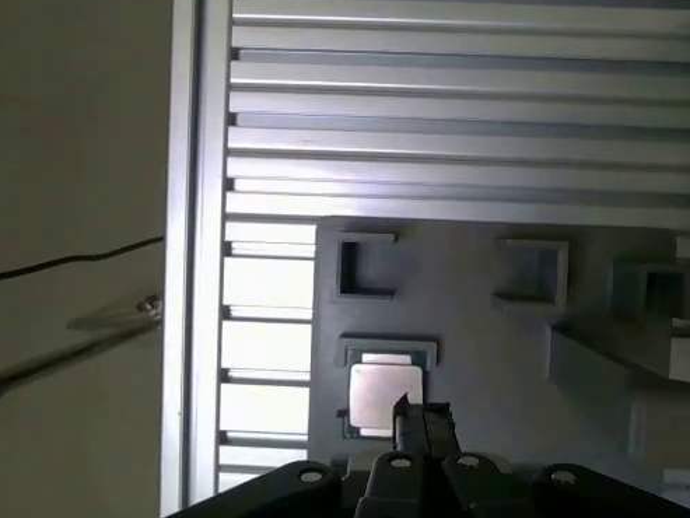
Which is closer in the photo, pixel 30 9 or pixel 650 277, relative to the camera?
pixel 650 277

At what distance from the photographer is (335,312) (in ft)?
1.101

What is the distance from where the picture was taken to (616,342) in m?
0.324

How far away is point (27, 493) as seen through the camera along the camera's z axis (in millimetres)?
1239

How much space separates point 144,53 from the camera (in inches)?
45.96

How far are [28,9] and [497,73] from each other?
1209 millimetres

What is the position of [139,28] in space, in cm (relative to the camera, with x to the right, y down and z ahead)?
(-42.6, -47.8, 116.6)

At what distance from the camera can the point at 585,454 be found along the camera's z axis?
328 millimetres

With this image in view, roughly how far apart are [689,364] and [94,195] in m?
1.153

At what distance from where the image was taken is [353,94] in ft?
1.107

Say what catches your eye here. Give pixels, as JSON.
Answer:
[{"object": "cpu", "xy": [384, 395]}]

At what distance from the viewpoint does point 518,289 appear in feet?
1.075

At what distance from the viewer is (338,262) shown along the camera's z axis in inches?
11.72

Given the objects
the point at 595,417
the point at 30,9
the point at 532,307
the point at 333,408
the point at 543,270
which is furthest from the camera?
the point at 30,9

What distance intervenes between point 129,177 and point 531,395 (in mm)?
1054

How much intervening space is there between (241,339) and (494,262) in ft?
0.534

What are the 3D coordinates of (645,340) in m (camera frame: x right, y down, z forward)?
(0.182, 0.050, 0.323)

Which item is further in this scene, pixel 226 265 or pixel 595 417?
pixel 226 265
